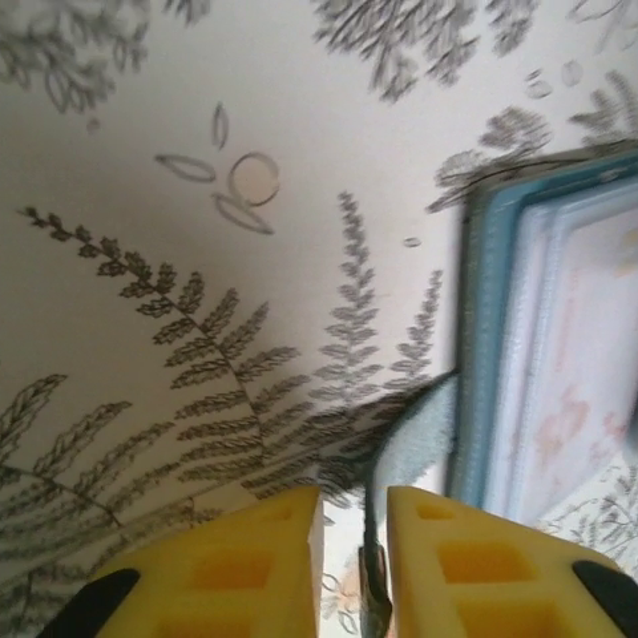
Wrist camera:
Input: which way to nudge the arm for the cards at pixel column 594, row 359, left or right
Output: right
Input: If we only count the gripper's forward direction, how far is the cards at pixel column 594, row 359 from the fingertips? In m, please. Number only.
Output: 0.043
